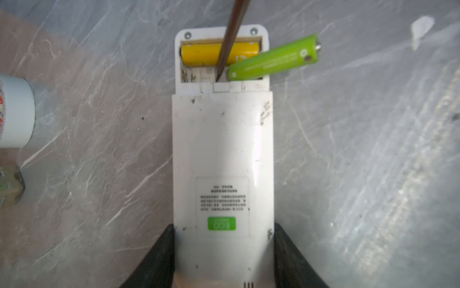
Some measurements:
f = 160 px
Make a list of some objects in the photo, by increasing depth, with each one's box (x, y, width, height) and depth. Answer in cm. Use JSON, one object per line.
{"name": "green battery", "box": [228, 34, 93, 47], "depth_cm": 7.1}
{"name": "yellow battery", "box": [181, 42, 78, 24], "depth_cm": 8.8}

